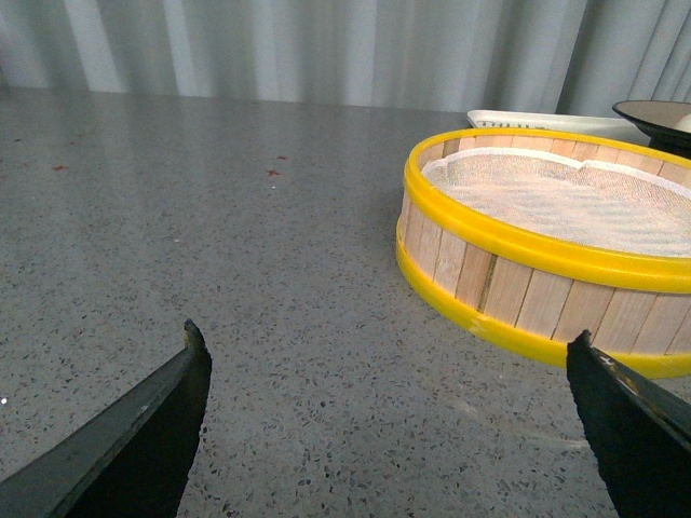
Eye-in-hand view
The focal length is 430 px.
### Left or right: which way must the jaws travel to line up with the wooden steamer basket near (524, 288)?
right

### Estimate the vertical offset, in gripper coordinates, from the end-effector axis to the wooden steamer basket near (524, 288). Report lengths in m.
down by 0.045 m

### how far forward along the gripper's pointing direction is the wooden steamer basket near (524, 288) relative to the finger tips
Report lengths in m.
0.097 m

